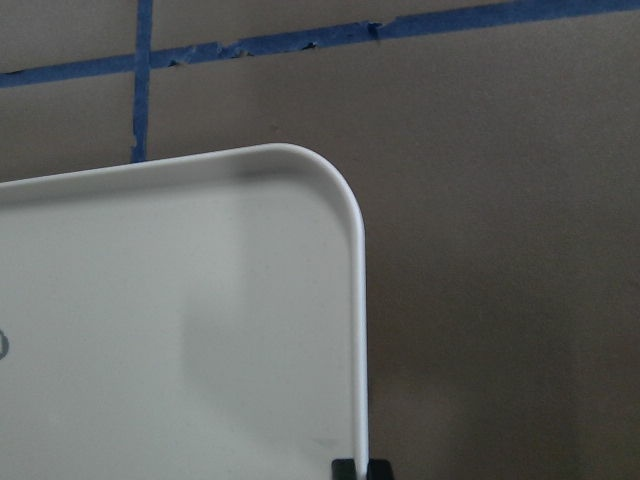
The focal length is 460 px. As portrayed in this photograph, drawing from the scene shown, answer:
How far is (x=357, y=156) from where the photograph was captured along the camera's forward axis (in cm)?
21.6

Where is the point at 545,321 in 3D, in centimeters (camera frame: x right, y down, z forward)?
(9.1, 3.4, 18.7)

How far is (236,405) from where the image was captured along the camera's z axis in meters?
0.196

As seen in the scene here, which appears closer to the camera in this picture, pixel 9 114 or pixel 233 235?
pixel 233 235

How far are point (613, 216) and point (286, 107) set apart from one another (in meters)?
0.151

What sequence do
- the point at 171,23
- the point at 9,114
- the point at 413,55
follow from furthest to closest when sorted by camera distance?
1. the point at 9,114
2. the point at 171,23
3. the point at 413,55

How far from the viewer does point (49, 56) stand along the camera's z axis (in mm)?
280

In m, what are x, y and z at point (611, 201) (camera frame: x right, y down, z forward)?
(0.115, -0.015, 0.182)

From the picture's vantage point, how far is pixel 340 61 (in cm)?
22.1

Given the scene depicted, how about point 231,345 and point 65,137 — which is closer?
point 231,345

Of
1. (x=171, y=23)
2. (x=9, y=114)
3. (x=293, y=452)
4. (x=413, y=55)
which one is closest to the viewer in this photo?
(x=293, y=452)

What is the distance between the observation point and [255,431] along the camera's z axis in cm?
19.3

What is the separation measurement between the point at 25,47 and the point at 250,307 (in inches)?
9.13

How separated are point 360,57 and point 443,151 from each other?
0.060 meters

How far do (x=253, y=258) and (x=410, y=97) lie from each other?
0.101 meters

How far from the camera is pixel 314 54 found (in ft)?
0.739

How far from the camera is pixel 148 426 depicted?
0.206 metres

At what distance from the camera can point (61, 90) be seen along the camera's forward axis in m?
0.275

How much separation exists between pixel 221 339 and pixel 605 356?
0.155 metres

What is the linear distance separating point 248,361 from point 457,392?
0.089m

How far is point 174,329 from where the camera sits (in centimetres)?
20.5

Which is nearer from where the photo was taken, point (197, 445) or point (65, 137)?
point (197, 445)

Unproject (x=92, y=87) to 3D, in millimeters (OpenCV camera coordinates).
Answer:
(-133, -88, 268)
